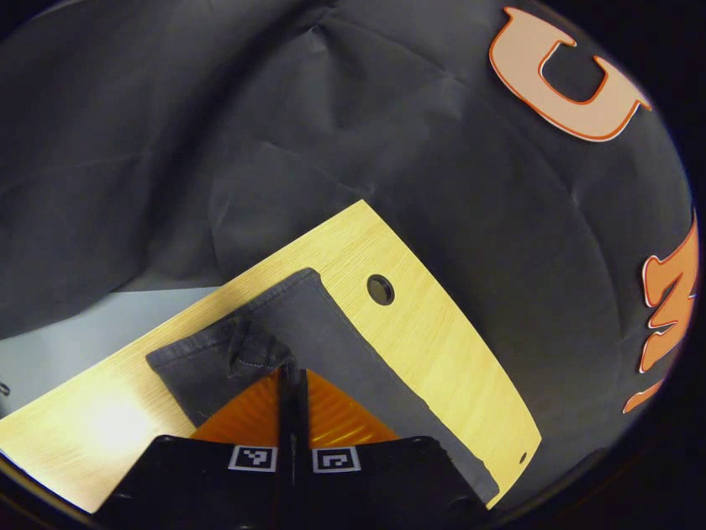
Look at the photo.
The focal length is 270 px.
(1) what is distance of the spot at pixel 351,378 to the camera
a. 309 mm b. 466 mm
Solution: a.
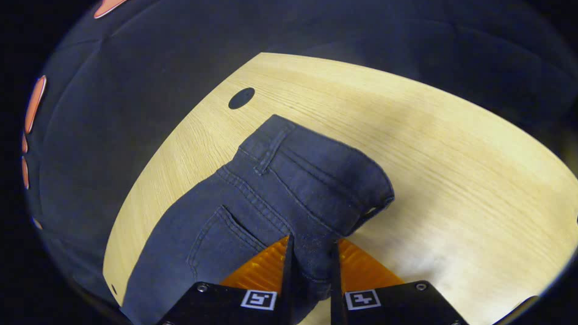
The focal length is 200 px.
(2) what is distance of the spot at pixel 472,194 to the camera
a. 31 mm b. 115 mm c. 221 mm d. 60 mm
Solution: b.
